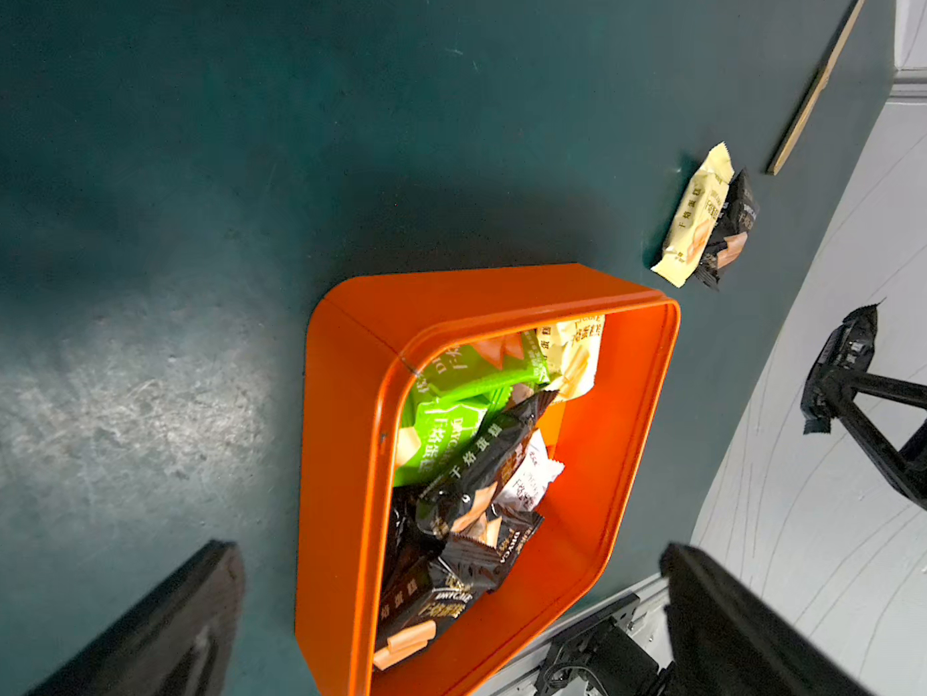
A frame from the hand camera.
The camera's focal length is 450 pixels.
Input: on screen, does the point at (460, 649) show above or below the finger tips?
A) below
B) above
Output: A
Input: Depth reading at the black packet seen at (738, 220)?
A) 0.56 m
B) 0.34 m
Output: B
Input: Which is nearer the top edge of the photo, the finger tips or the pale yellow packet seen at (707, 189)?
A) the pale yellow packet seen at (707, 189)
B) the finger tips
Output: A
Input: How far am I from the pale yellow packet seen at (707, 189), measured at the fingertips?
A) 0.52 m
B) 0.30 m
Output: B
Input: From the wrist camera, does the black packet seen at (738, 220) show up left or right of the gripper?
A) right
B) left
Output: A
